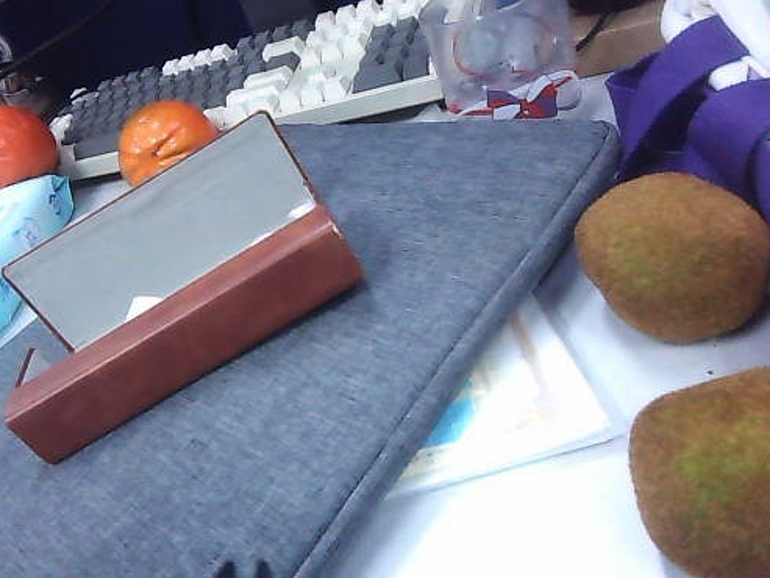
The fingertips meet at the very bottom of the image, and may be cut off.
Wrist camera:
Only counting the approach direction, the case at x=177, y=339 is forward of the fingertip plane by 7.1 inches.
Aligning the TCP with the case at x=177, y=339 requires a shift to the left.
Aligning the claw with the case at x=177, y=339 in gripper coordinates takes 2.0 inches left and 3.4 inches down.
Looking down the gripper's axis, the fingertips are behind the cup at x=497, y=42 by 13.0 inches.
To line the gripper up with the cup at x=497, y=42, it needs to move 4.0 inches right.
